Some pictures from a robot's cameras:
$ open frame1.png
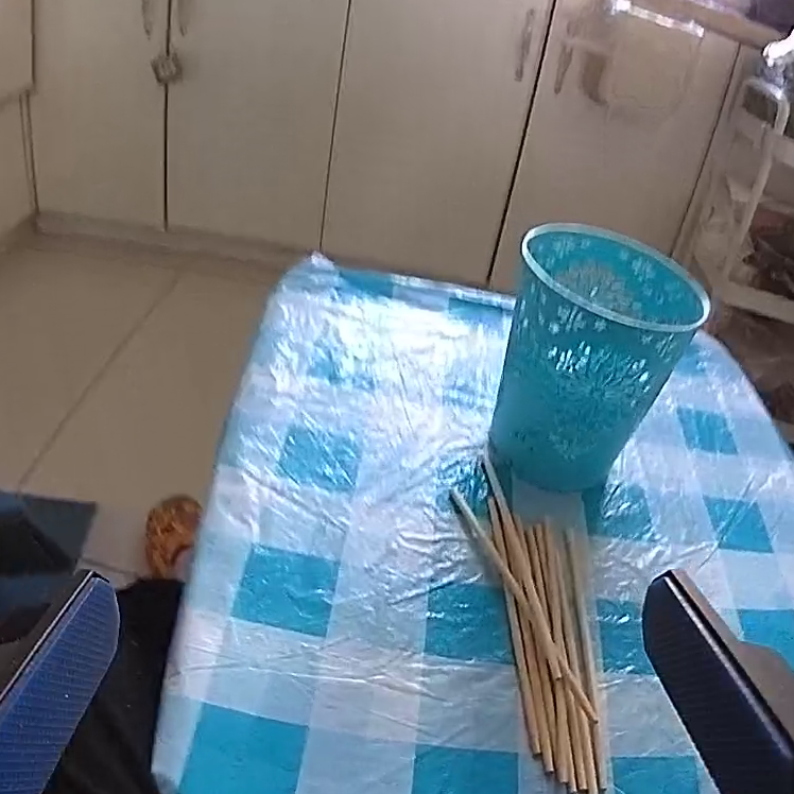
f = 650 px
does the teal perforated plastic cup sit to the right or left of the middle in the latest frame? Right
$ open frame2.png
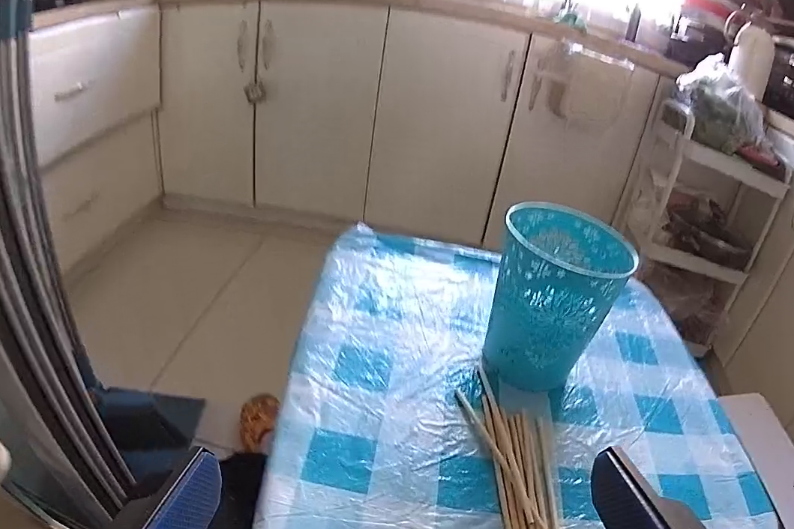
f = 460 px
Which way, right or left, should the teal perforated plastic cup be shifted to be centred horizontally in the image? Left
